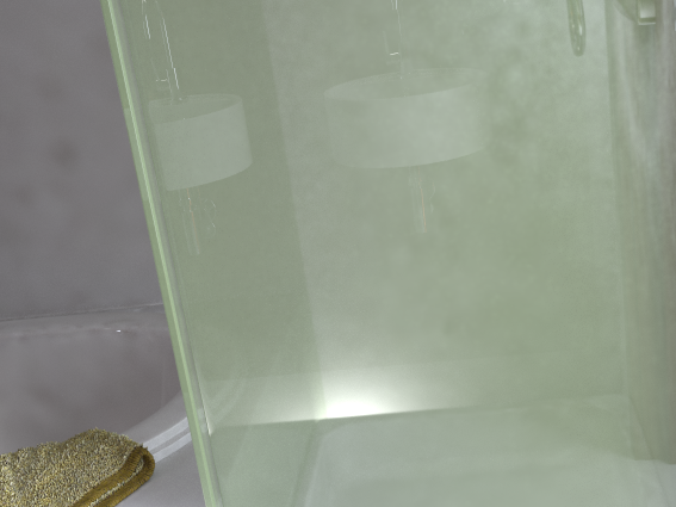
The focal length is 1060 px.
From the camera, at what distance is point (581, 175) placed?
1.39 m

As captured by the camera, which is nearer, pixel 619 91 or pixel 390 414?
pixel 619 91

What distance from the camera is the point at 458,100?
1377 millimetres

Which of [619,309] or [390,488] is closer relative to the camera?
[619,309]

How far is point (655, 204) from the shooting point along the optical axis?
139 centimetres

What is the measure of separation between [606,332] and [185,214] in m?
0.61

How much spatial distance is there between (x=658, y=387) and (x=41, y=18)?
162cm

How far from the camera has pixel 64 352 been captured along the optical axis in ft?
8.02

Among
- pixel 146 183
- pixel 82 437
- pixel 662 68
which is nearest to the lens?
pixel 662 68

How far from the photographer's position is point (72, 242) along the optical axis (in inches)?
101

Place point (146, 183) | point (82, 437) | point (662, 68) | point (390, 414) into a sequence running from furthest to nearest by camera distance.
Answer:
point (82, 437) → point (390, 414) → point (146, 183) → point (662, 68)

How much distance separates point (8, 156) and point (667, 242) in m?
1.66

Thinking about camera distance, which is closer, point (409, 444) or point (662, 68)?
point (662, 68)

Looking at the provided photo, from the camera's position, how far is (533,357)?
4.85 ft

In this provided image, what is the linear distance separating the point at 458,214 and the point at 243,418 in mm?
443

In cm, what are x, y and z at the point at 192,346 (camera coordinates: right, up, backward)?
(-21, -13, -153)

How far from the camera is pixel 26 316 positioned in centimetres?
265

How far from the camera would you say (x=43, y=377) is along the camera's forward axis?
2.47m

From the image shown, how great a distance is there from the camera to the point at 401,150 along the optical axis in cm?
141

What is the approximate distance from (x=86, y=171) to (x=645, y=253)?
1.50m

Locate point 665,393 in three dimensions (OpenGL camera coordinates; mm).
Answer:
(466, -198, -1475)

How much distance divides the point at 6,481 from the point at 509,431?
0.80 meters

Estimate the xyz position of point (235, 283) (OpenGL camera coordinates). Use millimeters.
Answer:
(-143, -42, -1493)
